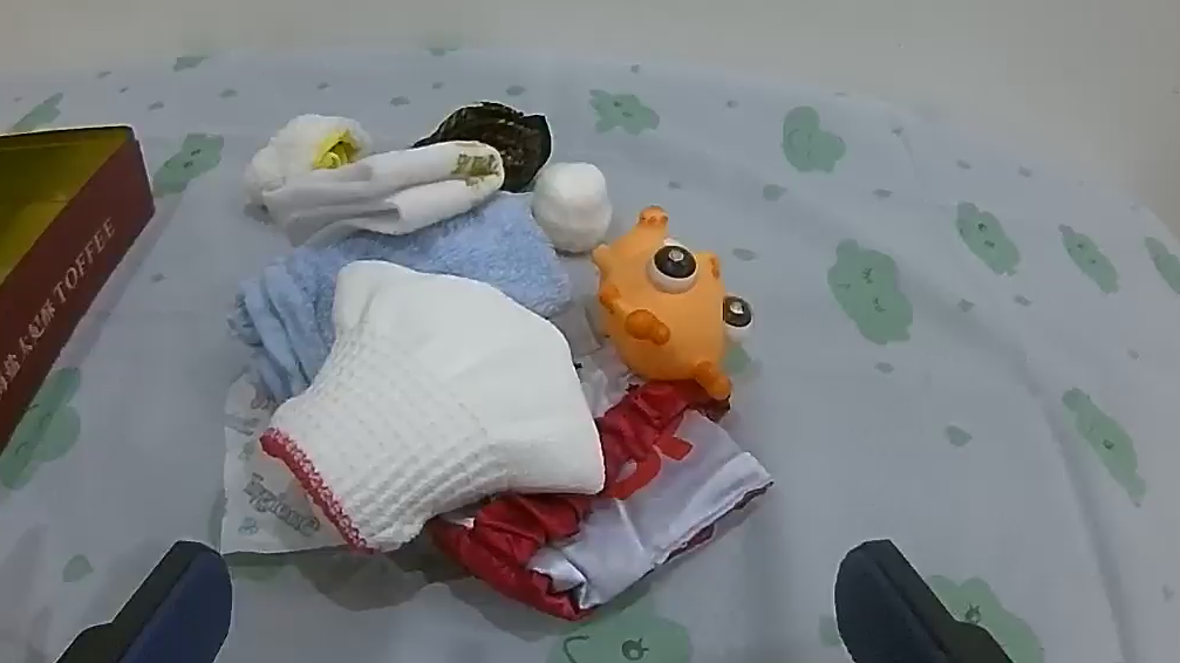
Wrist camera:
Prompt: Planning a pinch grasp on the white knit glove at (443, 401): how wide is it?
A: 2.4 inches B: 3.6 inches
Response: B: 3.6 inches

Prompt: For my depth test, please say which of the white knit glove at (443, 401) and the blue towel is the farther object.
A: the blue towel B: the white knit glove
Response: A: the blue towel

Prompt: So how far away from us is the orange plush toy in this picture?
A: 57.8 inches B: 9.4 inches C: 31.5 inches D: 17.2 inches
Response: B: 9.4 inches

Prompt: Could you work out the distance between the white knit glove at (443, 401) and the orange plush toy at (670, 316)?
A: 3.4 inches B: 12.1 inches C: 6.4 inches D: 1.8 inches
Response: A: 3.4 inches

